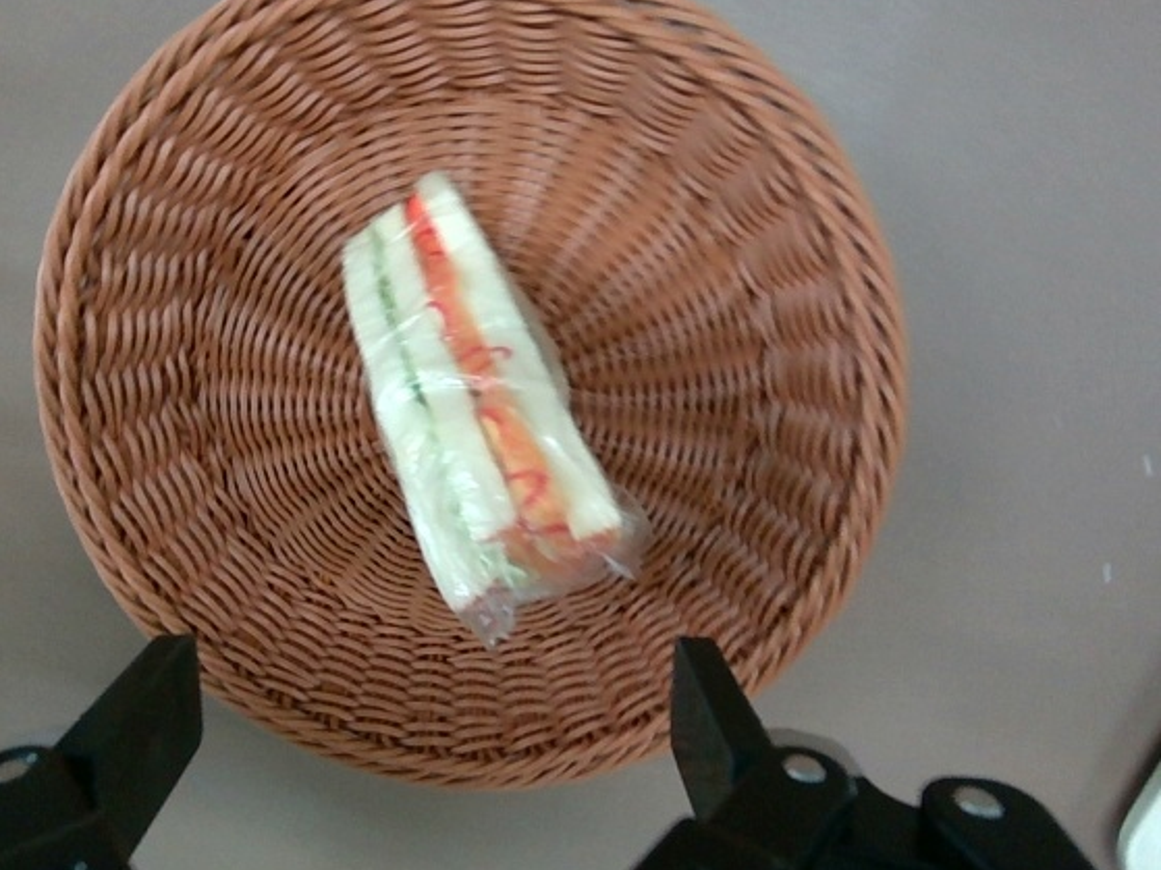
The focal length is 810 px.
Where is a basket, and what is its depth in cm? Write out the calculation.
Location: (665, 194)
Edge pixels: (36, 362), (902, 362)
Span in pixels = 902 - 36 = 866 px
Real span ≈ 28.7 cm
Depth = focal length × real span / span in pixels = 810 × 28.7 / 866 = 26.8 cm
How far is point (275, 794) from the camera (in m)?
0.389
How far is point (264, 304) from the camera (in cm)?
30.8
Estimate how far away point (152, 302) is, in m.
0.296
